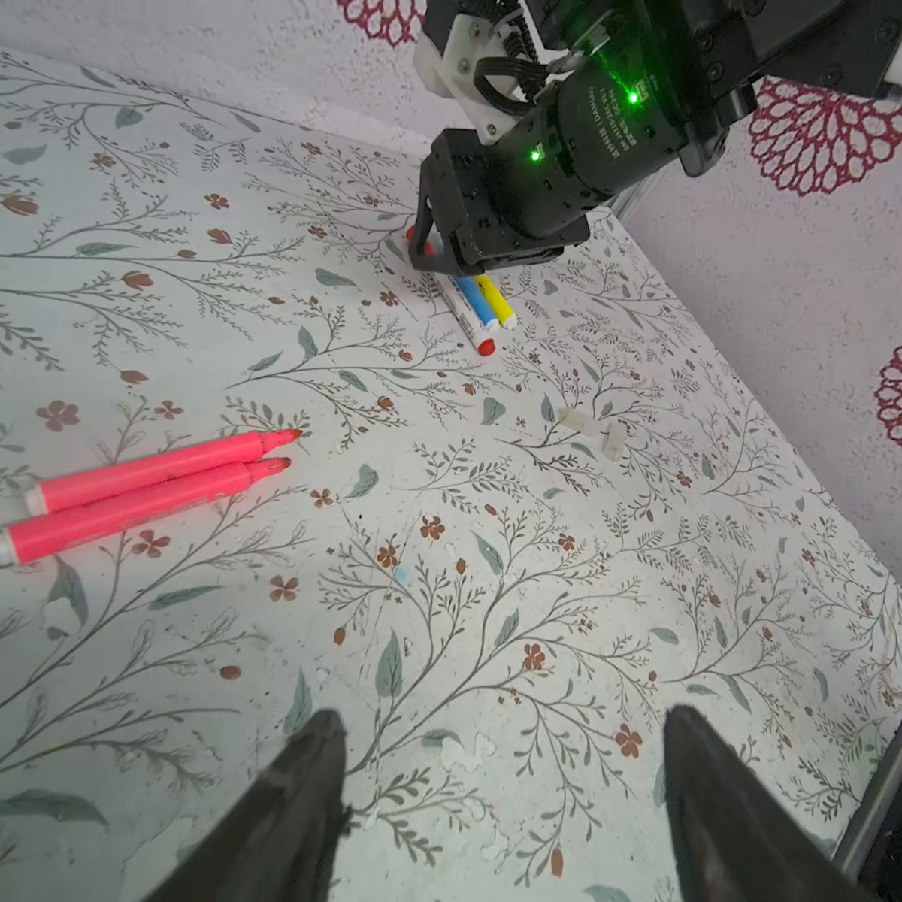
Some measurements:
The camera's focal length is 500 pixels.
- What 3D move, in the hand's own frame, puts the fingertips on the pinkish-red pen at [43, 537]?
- You'd move 7.5 in to the left, 1.5 in down and 4.5 in forward.
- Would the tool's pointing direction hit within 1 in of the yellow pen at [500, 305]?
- yes
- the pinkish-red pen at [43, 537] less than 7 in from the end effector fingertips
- no
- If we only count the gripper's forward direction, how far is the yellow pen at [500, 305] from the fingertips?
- 16.3 in in the pointing direction.
